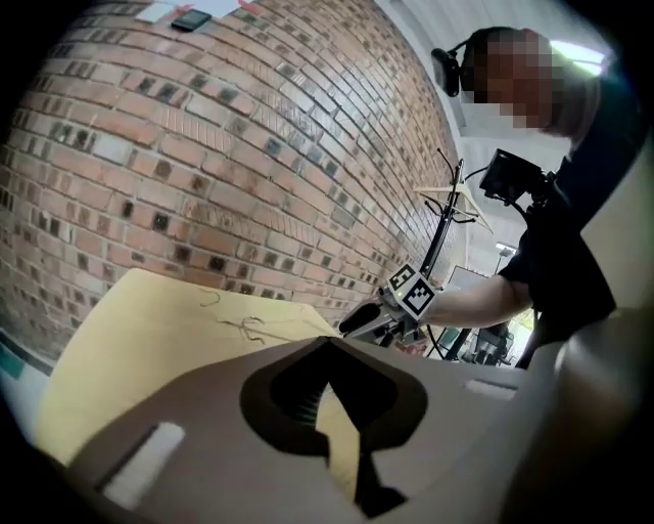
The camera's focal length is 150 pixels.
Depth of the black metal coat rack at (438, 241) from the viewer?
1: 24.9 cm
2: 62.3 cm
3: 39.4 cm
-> 2: 62.3 cm
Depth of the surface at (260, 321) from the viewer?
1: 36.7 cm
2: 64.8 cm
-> 1: 36.7 cm
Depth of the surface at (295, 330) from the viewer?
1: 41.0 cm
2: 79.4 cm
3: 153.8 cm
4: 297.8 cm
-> 1: 41.0 cm
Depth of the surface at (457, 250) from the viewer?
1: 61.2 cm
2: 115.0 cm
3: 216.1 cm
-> 3: 216.1 cm
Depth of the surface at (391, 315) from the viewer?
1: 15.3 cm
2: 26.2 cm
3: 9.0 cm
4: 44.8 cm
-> 2: 26.2 cm
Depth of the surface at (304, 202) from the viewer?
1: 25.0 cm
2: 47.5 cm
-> 2: 47.5 cm
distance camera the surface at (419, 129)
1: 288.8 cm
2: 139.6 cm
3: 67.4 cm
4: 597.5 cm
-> 3: 67.4 cm
